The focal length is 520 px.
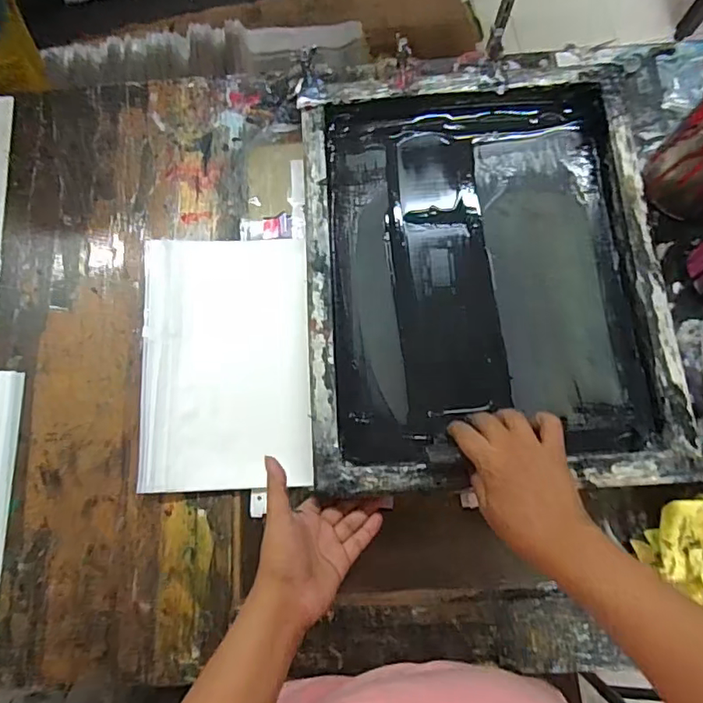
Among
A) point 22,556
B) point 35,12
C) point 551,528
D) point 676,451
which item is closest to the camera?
point 551,528

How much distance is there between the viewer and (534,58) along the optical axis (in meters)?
0.70

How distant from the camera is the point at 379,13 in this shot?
1.62 meters

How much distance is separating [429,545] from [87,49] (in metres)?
1.75

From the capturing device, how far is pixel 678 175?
58.3 centimetres

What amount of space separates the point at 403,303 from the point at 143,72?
59.45 inches

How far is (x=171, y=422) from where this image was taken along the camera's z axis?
2.023 feet

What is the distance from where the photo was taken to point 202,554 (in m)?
0.60

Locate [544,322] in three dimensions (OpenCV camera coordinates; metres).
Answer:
(0.228, -0.035, 0.619)

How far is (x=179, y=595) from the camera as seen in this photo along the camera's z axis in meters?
0.60

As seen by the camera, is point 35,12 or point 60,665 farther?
point 35,12

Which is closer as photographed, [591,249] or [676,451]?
[676,451]

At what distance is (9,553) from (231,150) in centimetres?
55.6

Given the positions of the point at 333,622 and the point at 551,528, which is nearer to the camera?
the point at 551,528

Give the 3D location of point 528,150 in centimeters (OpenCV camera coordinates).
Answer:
(22.8, -26.0, 66.3)

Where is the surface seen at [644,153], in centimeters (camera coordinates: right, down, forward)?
(36.8, -25.0, 64.7)

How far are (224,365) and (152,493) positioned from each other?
0.17 metres

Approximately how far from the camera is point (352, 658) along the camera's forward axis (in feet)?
1.86

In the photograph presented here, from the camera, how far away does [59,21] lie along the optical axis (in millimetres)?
1162

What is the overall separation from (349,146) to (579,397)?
422mm

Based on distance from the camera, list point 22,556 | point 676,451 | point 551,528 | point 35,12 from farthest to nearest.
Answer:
1. point 35,12
2. point 22,556
3. point 676,451
4. point 551,528

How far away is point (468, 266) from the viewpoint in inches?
25.05

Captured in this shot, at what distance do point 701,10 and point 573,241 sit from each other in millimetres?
1468
